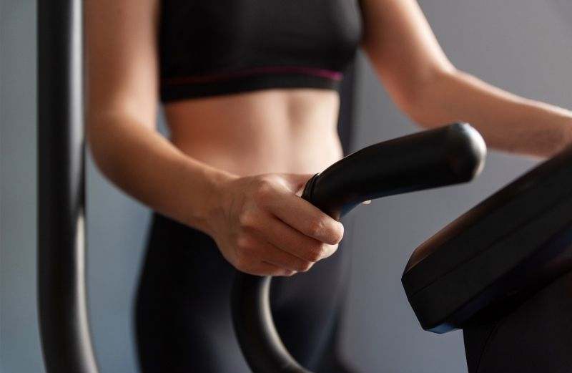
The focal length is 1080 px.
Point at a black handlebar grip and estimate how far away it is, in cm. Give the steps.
Location: (398, 167)
Endpoints: (302, 196), (484, 143)
Span in pixels = sqrt((484 - 302)**2 + (196 - 143)**2) = 190 px
Physical span ~ 15.0 cm
Depth = focal length * physical span / span in pixels = 1080 * 15.0 / 190 = 85.3 cm
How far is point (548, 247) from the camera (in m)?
0.81
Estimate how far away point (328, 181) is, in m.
0.94
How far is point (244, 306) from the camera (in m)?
1.12
